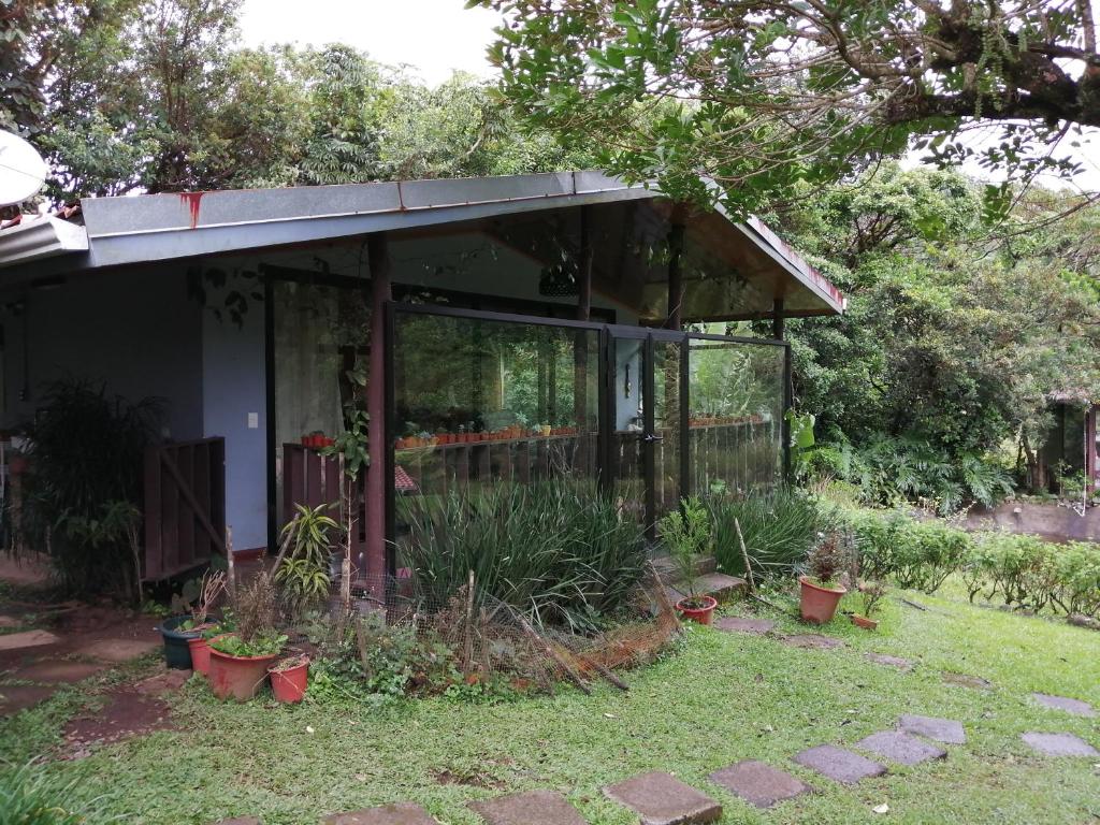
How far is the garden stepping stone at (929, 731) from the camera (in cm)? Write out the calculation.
Opposite edges: (899, 721), (965, 735)
True size ≈ 34.5 cm
Size in the image = √((965 − 899)² + (735 − 721)²) = 67 px
Focal length ≈ 820 px
Depth = focal length × true size / size in the image = 820 × 34.5 / 67 = 422.2 cm
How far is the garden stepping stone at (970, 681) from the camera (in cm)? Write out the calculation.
Opposite edges: (942, 676), (992, 686)
True size ≈ 30.7 cm
Size in the image = √((992 − 942)² + (686 − 676)²) = 51 px
Depth = focal length × true size / size in the image = 820 × 30.7 / 51 = 493.6 cm
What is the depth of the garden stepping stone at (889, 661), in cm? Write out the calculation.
Opposite edges: (865, 655), (912, 665)
True size ≈ 31.4 cm
Size in the image = √((912 − 865)² + (665 − 655)²) = 48 px
Depth = focal length × true size / size in the image = 820 × 31.4 / 48 = 536.4 cm
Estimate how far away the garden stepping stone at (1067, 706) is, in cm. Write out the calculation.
Opposite edges: (1031, 697), (1096, 711)
True size ≈ 37.6 cm
Size in the image = √((1096 − 1031)² + (711 − 697)²) = 66 px
Depth = focal length × true size / size in the image = 820 × 37.6 / 66 = 467.2 cm
